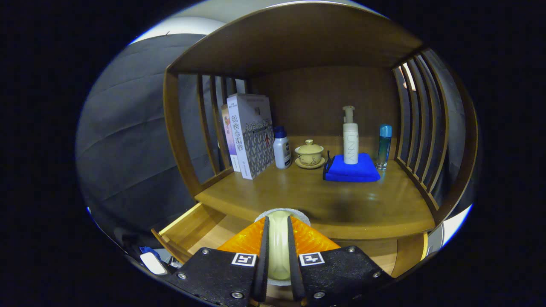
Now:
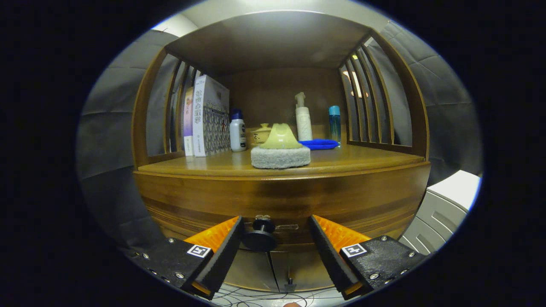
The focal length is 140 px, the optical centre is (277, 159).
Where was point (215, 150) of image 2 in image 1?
[261, 168]
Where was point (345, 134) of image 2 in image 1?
[394, 148]
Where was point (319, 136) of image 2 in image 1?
[367, 150]
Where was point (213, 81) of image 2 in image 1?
[247, 97]
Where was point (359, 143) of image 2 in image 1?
[405, 168]
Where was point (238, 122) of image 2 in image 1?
[281, 141]
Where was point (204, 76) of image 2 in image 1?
[235, 97]
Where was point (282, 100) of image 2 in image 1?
[329, 105]
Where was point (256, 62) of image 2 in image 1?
[293, 62]
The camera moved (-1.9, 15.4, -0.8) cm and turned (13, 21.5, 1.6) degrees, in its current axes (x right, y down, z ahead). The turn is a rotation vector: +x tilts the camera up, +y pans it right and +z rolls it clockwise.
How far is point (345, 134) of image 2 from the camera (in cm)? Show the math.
In image 1: (394, 148)
Lens distortion: too large to triangulate
Estimated depth ≈ 48.1 cm
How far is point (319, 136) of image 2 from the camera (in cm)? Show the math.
In image 1: (367, 150)
Lens distortion: too large to triangulate
Estimated depth ≈ 48.9 cm
